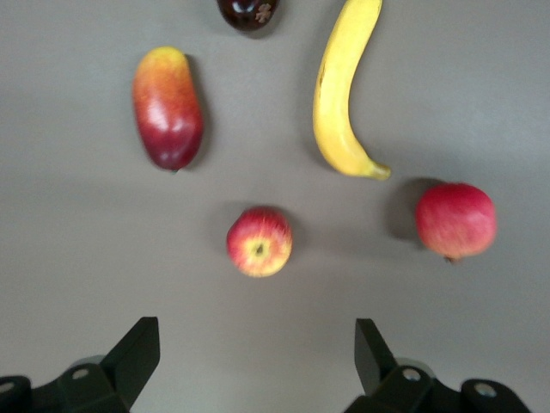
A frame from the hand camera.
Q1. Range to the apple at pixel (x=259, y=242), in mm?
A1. Roughly 345mm from the viewpoint.

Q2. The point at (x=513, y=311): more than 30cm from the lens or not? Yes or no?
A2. yes

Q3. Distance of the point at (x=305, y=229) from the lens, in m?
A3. Estimated at 0.404m.

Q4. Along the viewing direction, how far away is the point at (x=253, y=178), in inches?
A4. Approximately 15.4in.

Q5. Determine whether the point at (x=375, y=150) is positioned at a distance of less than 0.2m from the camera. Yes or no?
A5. no

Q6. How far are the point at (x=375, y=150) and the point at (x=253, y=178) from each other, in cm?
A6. About 14.3cm, straight-line.

